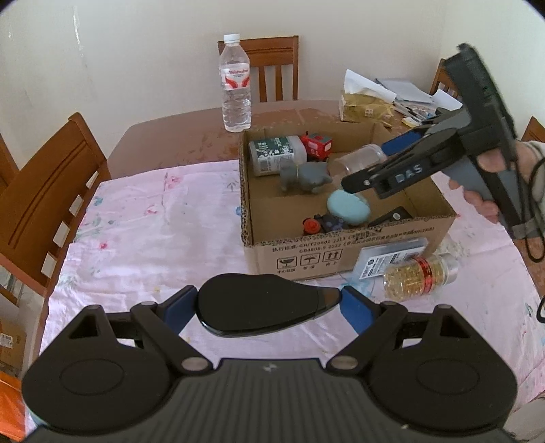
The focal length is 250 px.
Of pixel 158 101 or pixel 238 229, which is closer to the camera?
pixel 238 229

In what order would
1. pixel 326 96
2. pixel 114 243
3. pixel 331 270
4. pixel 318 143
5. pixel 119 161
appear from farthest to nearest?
pixel 326 96 → pixel 119 161 → pixel 318 143 → pixel 114 243 → pixel 331 270

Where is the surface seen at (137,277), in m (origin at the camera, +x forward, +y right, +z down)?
(0.289, -0.169, 0.062)

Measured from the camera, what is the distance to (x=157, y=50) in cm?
92.1

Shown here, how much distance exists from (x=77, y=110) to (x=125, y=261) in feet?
4.456

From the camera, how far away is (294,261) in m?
0.253

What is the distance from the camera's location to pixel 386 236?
244mm

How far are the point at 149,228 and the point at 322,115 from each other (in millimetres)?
480

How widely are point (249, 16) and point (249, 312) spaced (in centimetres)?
128.3

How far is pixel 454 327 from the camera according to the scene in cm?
7.1

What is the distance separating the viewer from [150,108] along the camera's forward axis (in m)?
1.143

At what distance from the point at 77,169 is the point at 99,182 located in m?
0.088

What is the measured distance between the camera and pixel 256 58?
100.9 cm

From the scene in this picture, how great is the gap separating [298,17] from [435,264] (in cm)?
125.0

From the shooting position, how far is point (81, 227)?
352 mm

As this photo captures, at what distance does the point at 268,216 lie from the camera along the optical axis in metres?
0.333

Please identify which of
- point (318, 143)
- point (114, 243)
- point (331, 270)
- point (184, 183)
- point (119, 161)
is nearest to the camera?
point (331, 270)

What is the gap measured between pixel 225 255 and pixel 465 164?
280 mm

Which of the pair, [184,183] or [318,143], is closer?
[318,143]

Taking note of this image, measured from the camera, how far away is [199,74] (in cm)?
106.9

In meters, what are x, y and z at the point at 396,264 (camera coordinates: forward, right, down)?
(0.257, 0.142, 0.040)

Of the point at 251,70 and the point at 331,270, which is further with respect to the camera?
the point at 251,70

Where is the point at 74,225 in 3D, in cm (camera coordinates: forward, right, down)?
(36.2, -35.6, -0.7)
